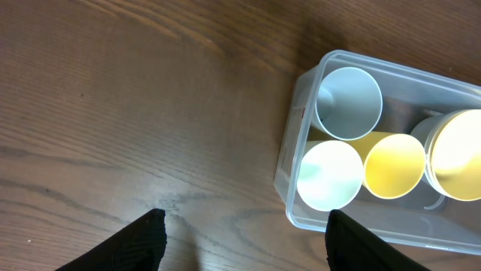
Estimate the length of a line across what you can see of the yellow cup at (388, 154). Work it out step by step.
Physical size ≈ 7.4 cm
Edge pixels: (379, 132), (404, 194)
Size in the image = √((404 − 379)² + (194 − 132)²) = 67 px
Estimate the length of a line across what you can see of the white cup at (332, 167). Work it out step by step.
Physical size ≈ 7.7 cm
Edge pixels: (323, 210), (338, 140)
Size in the image = √((338 − 323)² + (210 − 140)²) = 72 px
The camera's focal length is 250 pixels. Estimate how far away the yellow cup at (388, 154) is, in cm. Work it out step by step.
Distance from the camera = focal length × physical size ÷ size in the image = 250 × 7.4 ÷ 67 = 27.6 cm
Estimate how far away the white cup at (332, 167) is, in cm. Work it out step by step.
Distance from the camera = focal length × physical size ÷ size in the image = 250 × 7.7 ÷ 72 = 26.7 cm
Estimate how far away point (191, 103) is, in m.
0.320
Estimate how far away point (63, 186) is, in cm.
30.6
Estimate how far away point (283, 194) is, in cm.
27.5
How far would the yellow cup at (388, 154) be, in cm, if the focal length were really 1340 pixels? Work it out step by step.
Distance from the camera = focal length × physical size ÷ size in the image = 1340 × 7.4 ÷ 67 = 148.0 cm
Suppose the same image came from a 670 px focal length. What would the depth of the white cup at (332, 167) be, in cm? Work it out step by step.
Distance from the camera = focal length × physical size ÷ size in the image = 670 × 7.7 ÷ 72 = 71.7 cm
